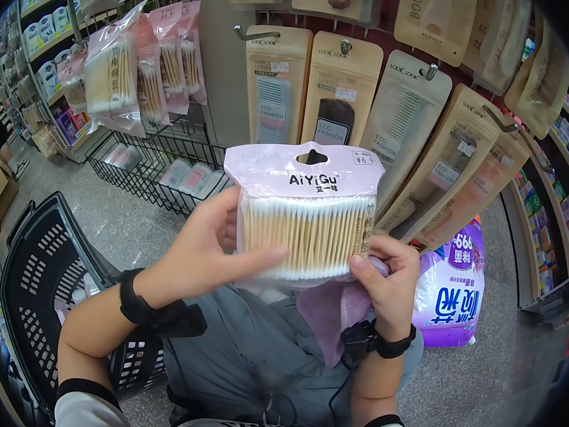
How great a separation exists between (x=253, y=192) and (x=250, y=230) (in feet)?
0.11

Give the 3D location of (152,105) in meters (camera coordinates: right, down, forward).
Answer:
(-0.157, -0.130, 0.204)

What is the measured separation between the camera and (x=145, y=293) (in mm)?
152

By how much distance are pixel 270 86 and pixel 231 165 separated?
0.12 m

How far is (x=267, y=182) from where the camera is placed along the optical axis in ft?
0.57

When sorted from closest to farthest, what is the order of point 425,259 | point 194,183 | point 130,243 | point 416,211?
point 416,211 → point 194,183 → point 425,259 → point 130,243

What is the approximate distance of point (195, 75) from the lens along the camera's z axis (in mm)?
236

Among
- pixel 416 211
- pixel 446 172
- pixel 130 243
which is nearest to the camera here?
pixel 446 172

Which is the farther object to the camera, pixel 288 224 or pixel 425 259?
pixel 425 259

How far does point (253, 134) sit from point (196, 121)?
13.9 centimetres

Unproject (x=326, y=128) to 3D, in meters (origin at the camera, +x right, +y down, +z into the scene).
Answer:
(0.048, -0.096, 0.232)

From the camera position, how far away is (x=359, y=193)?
179 mm

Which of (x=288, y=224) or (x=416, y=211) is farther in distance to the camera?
(x=416, y=211)

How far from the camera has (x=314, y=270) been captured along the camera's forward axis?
0.19 meters

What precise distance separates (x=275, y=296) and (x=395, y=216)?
36.8 centimetres

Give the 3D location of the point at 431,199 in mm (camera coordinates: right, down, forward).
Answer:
(205, -18, 255)

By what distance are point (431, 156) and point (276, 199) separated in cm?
19.3

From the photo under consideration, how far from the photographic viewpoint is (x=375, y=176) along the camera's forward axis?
186 mm

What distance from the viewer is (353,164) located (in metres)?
0.19

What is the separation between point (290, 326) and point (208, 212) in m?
0.41

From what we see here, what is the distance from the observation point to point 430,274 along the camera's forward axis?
487 millimetres

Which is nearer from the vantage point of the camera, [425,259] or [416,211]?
[416,211]

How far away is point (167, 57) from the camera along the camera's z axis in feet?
0.60
